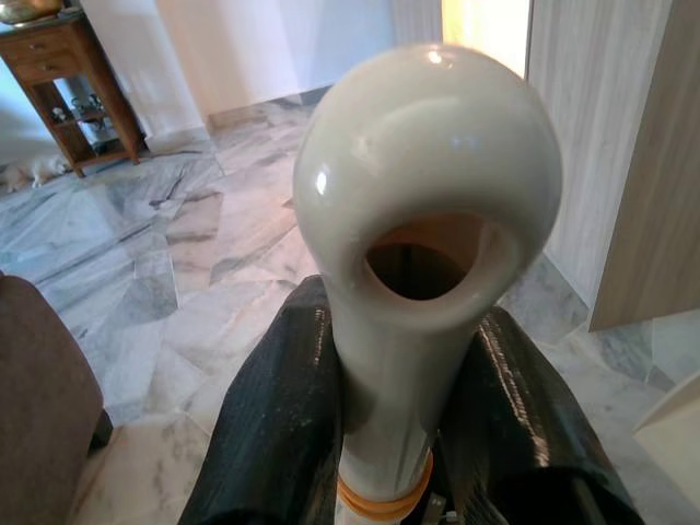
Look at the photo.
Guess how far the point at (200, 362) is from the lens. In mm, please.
1164 millimeters

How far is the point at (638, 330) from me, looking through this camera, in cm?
100.2 centimeters

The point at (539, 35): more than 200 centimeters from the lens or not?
no

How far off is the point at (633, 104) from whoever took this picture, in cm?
72.6 centimeters

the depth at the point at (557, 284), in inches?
45.1 inches

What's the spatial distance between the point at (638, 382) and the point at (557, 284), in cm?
30.9 centimeters

